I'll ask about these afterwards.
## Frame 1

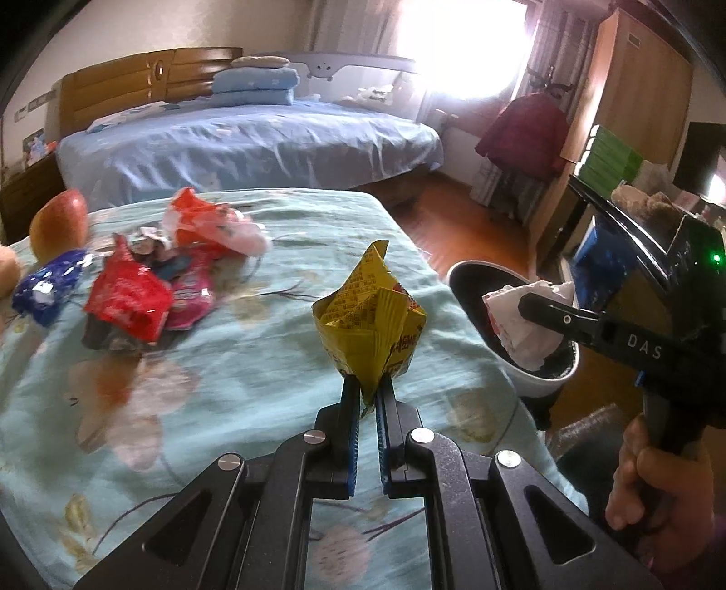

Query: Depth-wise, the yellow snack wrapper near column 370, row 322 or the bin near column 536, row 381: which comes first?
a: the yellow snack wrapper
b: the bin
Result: a: the yellow snack wrapper
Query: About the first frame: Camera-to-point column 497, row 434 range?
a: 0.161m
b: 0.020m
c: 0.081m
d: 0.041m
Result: a: 0.161m
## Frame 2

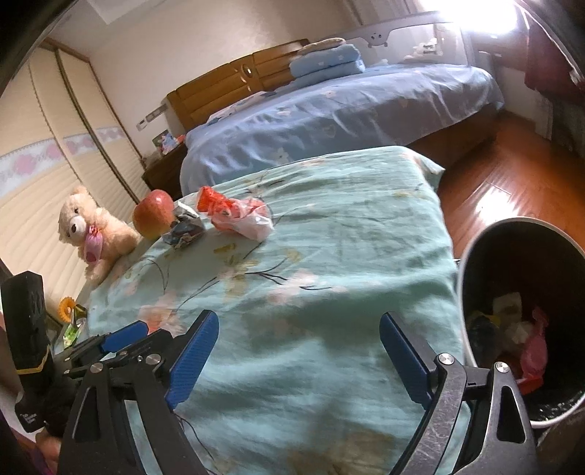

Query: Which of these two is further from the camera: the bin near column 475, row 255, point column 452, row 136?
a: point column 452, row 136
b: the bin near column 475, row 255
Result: a: point column 452, row 136
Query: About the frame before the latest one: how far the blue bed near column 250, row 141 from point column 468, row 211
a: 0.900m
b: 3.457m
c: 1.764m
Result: c: 1.764m
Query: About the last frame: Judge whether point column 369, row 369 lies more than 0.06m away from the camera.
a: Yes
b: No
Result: a: Yes
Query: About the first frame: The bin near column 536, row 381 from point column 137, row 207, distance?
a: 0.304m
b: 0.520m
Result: b: 0.520m
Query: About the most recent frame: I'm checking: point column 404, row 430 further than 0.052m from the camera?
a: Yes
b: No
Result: a: Yes
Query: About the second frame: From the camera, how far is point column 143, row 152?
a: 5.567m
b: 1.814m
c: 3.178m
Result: b: 1.814m
